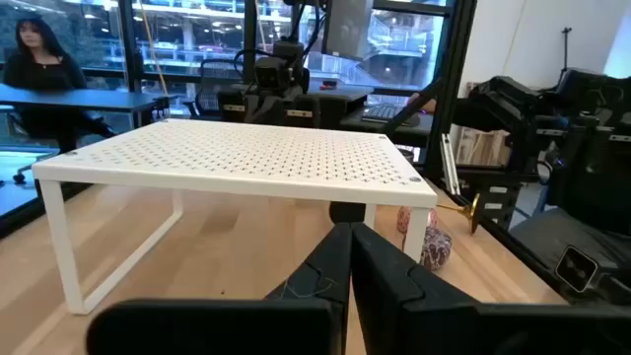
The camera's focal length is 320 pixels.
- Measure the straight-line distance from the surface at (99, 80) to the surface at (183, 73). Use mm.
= 905
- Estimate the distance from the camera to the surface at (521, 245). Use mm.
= 503
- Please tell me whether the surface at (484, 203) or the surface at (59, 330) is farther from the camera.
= surface at (484, 203)
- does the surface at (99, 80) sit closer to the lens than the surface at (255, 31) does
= no
